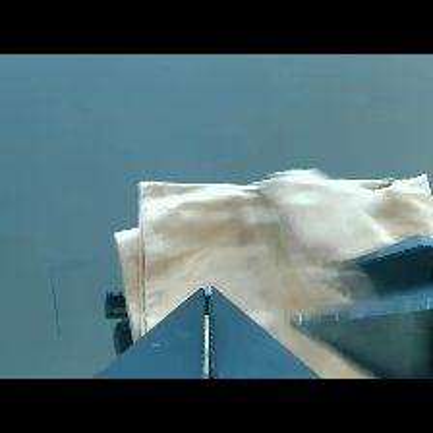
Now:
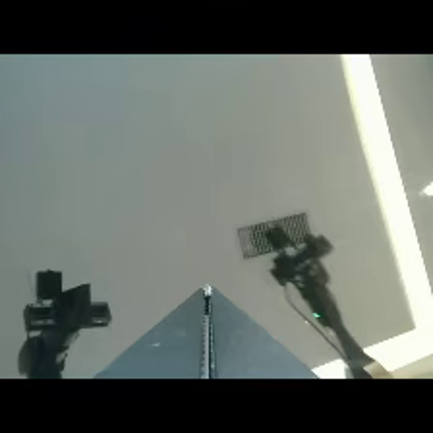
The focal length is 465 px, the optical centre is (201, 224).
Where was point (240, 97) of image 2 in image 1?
[362, 95]
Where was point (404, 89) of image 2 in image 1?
out of view
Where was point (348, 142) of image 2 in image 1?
out of view
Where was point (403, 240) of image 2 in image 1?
out of view
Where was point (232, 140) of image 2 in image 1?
[351, 139]
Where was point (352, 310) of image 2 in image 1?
out of view
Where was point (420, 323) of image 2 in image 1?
out of view
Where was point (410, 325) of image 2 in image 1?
out of view
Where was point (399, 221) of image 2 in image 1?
out of view
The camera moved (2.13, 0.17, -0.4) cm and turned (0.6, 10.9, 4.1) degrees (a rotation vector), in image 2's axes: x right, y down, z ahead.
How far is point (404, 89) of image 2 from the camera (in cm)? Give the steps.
Same point in image 1: out of view, so can't triangulate
Depth by eye ~ 58.6 cm
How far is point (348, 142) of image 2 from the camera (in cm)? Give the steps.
Same point in image 1: out of view, so can't triangulate
Depth by eye ~ 55.5 cm
